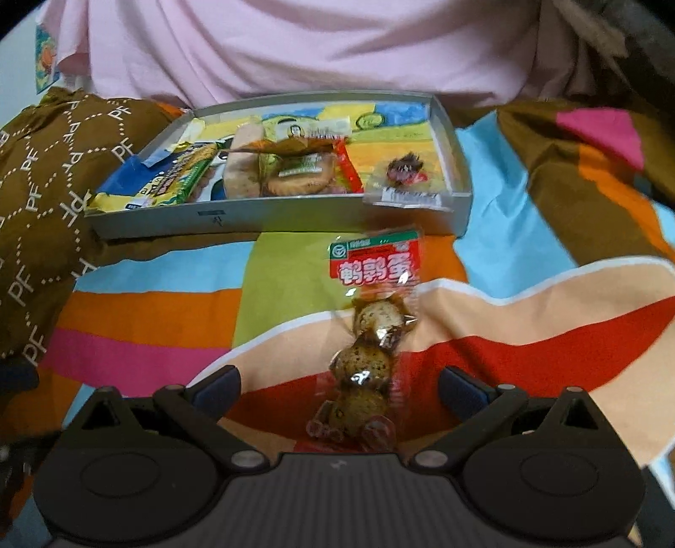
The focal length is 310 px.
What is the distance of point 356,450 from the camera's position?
0.14 m

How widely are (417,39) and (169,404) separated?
0.47m

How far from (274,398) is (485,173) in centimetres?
25.0

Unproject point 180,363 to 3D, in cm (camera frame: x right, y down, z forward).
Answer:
(-10.3, 4.6, 18.0)

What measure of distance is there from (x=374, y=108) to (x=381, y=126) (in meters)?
0.04

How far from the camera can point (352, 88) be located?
343 millimetres

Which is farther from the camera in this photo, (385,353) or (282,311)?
(282,311)

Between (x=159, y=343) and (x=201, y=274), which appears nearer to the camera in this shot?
(x=159, y=343)

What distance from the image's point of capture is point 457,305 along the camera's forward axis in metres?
0.16

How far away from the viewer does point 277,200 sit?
0.634 ft

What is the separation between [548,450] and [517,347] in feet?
0.35

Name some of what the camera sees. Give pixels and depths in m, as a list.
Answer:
- box (274, 218): 0.207 m
- pink shirt (295, 47): 0.323 m
- red label (375, 263): 0.194 m

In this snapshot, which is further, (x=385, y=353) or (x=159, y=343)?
(x=159, y=343)

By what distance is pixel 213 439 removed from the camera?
6.1 cm

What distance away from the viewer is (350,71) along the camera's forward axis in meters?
0.33

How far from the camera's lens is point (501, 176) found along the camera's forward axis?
235 millimetres

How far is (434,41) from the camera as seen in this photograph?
0.31m

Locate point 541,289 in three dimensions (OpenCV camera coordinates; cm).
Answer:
(12.1, -0.2, 16.0)
